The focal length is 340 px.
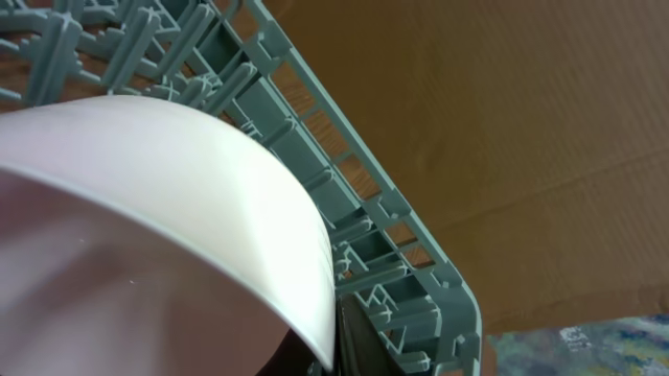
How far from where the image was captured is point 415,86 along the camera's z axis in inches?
17.14

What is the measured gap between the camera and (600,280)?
1.459 feet

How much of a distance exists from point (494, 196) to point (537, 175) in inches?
2.27

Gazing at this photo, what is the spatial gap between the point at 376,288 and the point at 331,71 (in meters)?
0.296

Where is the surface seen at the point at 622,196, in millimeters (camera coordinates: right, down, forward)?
(339, 12, 391)

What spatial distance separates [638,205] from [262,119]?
435 mm

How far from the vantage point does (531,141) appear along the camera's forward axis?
1.330 ft

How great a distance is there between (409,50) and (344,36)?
0.292ft

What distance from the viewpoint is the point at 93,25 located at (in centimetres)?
27.1

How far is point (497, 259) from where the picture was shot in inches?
19.44

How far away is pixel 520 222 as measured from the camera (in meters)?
0.456

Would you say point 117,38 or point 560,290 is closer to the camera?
point 117,38

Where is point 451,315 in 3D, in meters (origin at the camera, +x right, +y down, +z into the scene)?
(0.126, 0.136, 0.355)

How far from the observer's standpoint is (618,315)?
1.498 feet

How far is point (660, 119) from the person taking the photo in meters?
0.346

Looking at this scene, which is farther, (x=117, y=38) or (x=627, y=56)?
(x=627, y=56)

